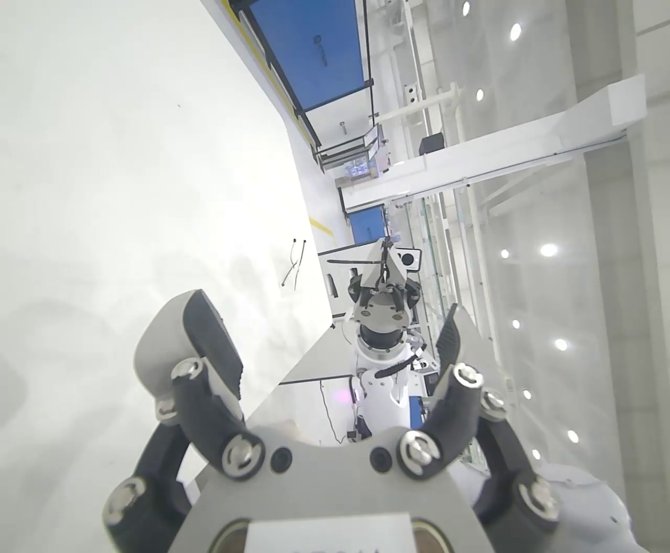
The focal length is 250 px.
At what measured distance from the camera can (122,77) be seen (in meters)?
0.203

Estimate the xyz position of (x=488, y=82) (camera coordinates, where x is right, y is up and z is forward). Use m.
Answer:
(2.588, 3.525, 3.857)

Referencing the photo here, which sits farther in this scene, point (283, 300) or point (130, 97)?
point (283, 300)

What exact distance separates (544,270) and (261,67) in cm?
449.8

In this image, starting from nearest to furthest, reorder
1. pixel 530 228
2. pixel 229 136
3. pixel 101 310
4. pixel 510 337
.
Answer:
pixel 101 310
pixel 229 136
pixel 530 228
pixel 510 337

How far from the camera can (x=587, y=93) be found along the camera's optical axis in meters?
2.524

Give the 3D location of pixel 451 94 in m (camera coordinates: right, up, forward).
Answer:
(2.297, 3.856, 4.508)

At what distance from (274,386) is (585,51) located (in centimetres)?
453.2

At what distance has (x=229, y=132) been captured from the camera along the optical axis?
0.357 metres

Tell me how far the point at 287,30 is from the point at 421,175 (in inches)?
104.65

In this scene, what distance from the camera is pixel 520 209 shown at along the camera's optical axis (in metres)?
3.807

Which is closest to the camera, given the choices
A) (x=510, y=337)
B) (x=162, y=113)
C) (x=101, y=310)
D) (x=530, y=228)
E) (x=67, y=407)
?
(x=67, y=407)

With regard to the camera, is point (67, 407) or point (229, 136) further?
point (229, 136)

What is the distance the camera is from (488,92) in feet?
12.830

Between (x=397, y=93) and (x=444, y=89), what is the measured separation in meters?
0.940

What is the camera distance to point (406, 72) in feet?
14.548

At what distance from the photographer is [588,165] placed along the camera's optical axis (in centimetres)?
273.2

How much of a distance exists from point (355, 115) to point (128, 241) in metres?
3.865

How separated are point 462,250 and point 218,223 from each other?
215.28 inches

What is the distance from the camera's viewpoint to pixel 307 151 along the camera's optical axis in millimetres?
3182

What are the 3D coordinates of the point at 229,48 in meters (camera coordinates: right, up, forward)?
(-0.179, 0.420, 0.397)

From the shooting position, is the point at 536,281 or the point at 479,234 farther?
the point at 479,234

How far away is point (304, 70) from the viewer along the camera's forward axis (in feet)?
8.046
